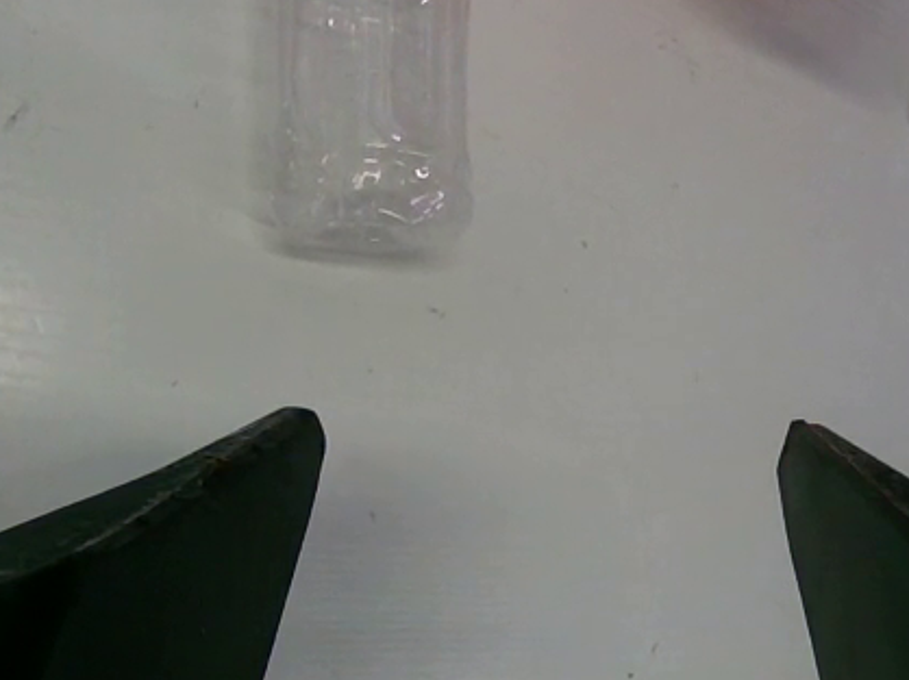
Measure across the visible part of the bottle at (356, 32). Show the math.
Real size: about 7.1 cm
Edges: (279, 32), (466, 32)
Size in the image = 466 - 279 = 187 px
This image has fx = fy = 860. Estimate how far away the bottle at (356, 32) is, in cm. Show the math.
Distance from the camera = focal length * real size / size in the image = 860 * 7.1 / 187 = 32.7 cm
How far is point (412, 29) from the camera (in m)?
0.320
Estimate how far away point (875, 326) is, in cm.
49.2
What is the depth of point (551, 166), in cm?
35.7
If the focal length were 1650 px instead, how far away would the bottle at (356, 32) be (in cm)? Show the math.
Distance from the camera = focal length * real size / size in the image = 1650 * 7.1 / 187 = 62.6 cm
